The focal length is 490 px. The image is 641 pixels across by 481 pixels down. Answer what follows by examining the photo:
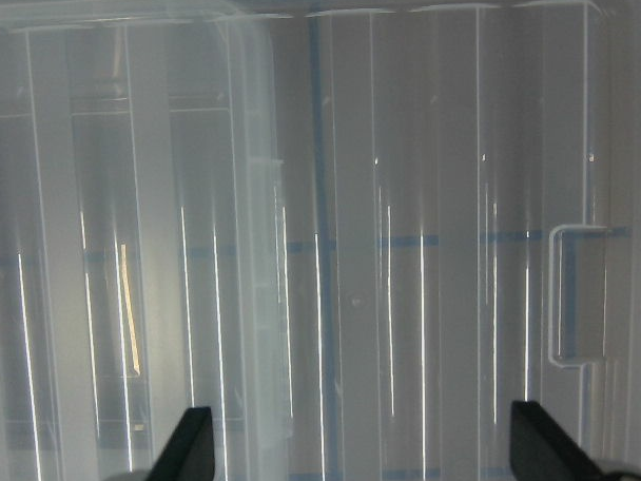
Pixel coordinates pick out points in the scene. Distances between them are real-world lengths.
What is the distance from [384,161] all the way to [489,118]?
10.8 cm

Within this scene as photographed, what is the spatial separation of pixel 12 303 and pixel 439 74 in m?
0.47

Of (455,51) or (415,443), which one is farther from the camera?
(415,443)

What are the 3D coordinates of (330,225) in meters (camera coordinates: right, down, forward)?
(0.010, -0.015, 0.478)

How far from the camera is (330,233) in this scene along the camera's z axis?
479 mm

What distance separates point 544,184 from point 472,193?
0.07 meters

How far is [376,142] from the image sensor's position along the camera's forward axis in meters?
0.47

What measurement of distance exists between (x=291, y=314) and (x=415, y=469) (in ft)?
0.67

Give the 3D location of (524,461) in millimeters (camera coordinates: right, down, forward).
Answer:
(57, 61, 136)

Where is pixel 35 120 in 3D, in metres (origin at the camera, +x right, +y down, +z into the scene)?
(-0.272, -0.114, 0.468)

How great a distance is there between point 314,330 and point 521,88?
1.004 feet

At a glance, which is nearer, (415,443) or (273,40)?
(273,40)

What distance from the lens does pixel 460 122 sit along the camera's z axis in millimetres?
466

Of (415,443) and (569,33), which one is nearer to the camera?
(569,33)

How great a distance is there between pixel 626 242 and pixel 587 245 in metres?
0.04

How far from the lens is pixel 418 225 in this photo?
18.76 inches

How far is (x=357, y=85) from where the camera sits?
464 millimetres

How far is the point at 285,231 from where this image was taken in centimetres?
47.9

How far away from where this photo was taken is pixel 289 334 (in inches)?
19.26

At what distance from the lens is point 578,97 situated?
461 millimetres

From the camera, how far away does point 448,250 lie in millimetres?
478
